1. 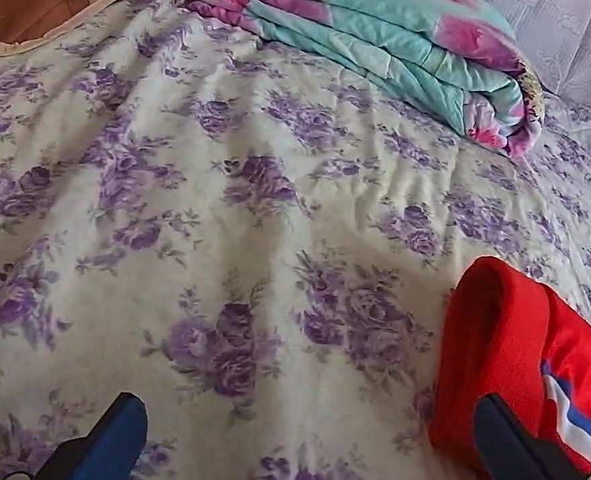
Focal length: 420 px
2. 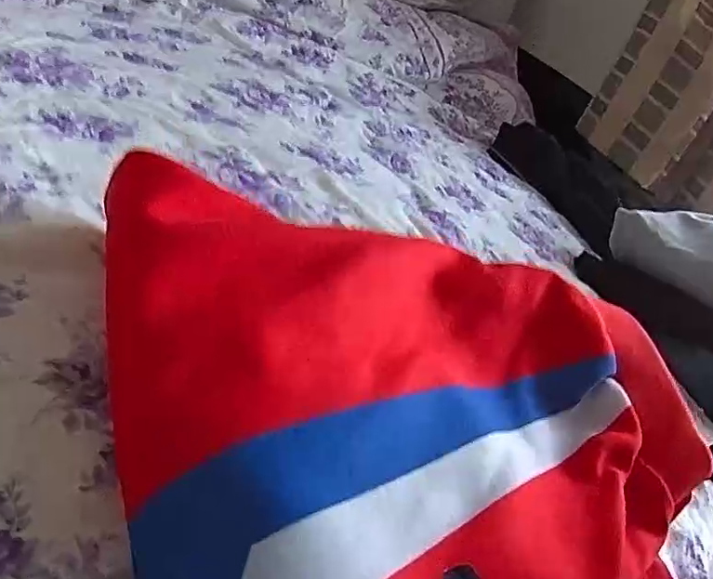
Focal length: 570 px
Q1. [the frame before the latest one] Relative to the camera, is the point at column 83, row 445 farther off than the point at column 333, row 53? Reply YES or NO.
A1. NO

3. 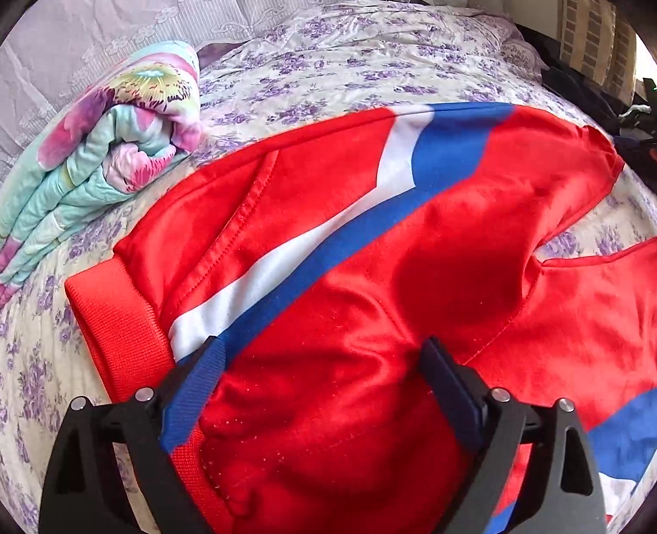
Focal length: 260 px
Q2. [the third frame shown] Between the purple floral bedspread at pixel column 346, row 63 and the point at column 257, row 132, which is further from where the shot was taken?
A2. the purple floral bedspread at pixel column 346, row 63

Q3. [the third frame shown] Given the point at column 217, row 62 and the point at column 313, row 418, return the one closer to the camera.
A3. the point at column 313, row 418

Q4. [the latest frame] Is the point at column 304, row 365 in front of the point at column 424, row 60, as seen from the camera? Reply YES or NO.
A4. YES

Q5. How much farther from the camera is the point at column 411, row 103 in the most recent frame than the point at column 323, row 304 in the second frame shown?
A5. 0.091 meters

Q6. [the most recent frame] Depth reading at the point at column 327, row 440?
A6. 0.083 meters

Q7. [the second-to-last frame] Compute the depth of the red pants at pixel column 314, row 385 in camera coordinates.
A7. 0.136 meters

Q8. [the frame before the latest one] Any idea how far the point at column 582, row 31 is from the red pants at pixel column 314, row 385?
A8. 1.131 meters

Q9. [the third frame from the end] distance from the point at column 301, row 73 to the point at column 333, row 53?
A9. 0.079 meters

